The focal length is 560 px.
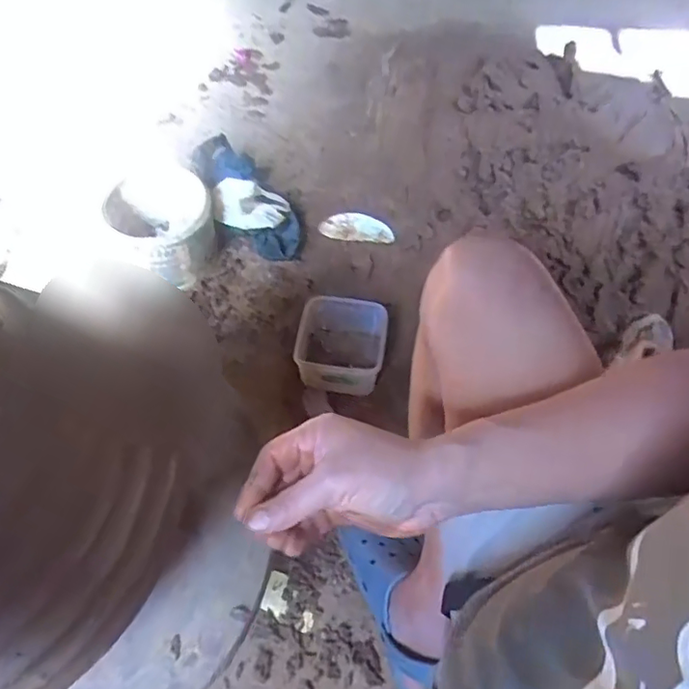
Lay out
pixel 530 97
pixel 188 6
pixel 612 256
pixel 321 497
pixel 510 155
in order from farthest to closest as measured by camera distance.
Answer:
pixel 188 6
pixel 530 97
pixel 510 155
pixel 612 256
pixel 321 497

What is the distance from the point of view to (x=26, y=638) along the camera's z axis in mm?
290

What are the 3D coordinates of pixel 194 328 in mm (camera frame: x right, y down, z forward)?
(-248, -26, 923)

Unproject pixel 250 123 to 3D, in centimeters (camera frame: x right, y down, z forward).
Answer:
(-20.5, -48.3, 121.6)

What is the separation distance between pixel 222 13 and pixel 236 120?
341mm

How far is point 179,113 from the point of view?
125.6cm

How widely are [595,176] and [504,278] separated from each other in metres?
0.51

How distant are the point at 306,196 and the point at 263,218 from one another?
17.4cm

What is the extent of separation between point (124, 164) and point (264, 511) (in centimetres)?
119.7

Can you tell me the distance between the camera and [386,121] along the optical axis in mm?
1176

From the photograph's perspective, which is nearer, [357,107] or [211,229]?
[211,229]

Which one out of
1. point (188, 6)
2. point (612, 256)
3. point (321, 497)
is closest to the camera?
point (321, 497)

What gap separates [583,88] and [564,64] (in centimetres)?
6.8

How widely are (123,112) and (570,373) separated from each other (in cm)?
129.6

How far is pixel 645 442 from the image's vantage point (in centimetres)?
36.9

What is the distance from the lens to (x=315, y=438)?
39.3 centimetres

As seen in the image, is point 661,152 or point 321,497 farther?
point 661,152

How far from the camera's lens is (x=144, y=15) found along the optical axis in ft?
4.75

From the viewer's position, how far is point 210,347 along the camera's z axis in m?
0.92

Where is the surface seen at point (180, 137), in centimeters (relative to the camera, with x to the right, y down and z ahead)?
(-37.3, -47.2, 127.3)

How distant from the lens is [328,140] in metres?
1.12

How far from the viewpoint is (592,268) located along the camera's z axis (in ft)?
2.85

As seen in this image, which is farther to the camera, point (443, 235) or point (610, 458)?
point (443, 235)
